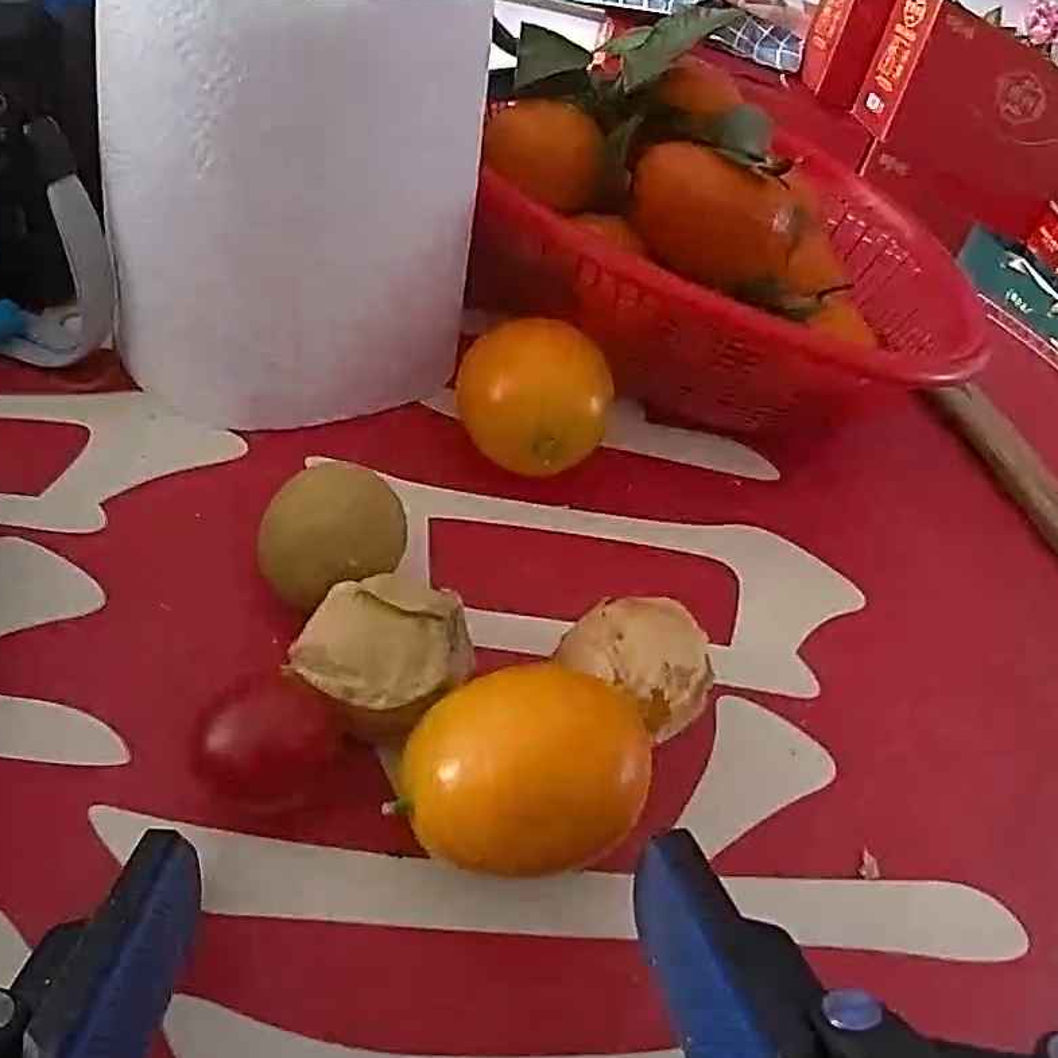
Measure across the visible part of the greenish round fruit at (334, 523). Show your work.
Physical size ≈ 2.8 cm
Opposite edges: (256, 564), (396, 492)
Apparent size = √((396 - 256)² + (564 - 492)²) = 157 px
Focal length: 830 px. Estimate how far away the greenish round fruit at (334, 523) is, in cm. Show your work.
Distance = focal length · physical size / apparent size = 830 · 2.8 / 157 = 14.8 cm
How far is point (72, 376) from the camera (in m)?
0.182
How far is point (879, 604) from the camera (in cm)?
18.1
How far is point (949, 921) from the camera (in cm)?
13.6
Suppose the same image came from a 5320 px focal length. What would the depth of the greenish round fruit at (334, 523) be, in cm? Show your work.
Distance = focal length · physical size / apparent size = 5320 · 2.8 / 157 = 94.9 cm
